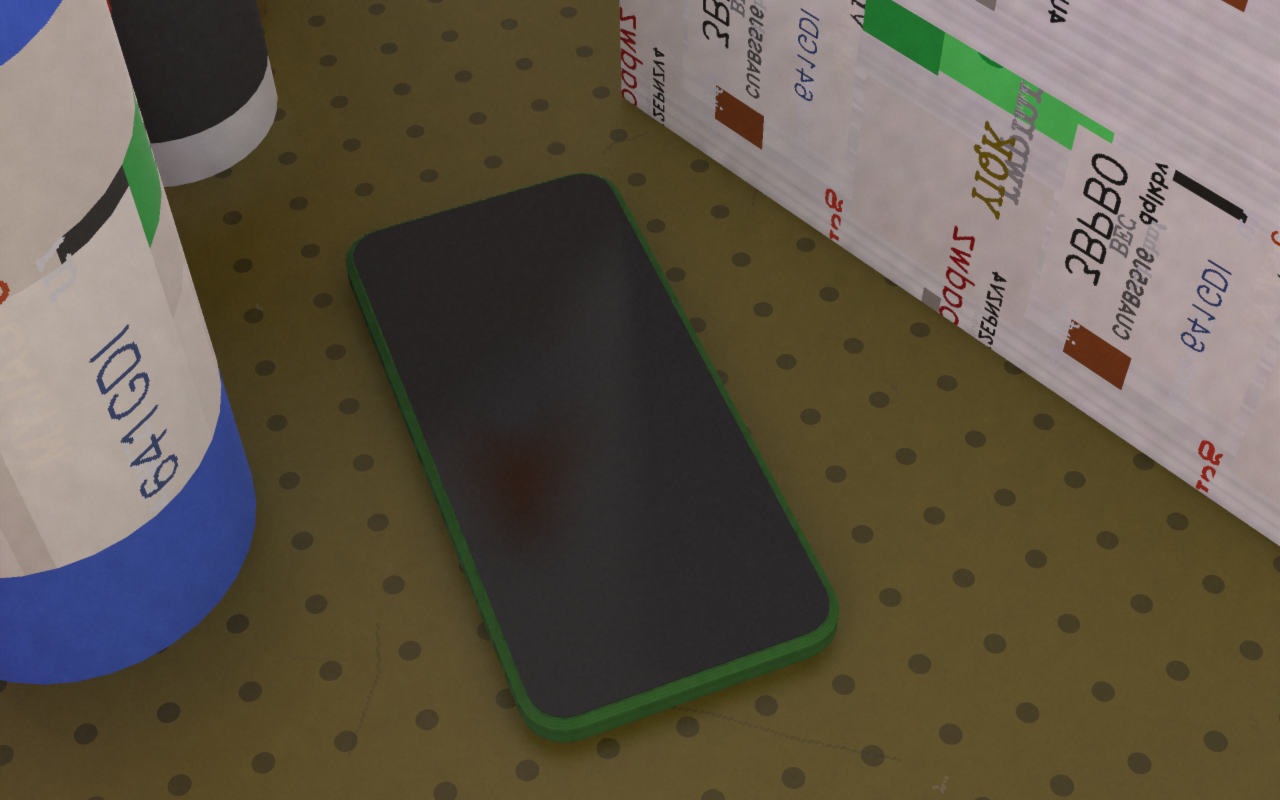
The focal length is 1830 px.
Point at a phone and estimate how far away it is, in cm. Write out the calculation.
Pixel: (586, 458)
Opposite edges: (437, 505), (726, 391)
Apparent size = √((726 - 437)² + (505 - 391)²) = 311 px
True size ≈ 6.8 cm
Depth = focal length × true size / apparent size = 1830 × 6.8 / 311 = 40.0 cm
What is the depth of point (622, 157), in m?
0.458
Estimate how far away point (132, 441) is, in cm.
32.7
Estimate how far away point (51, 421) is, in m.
0.309
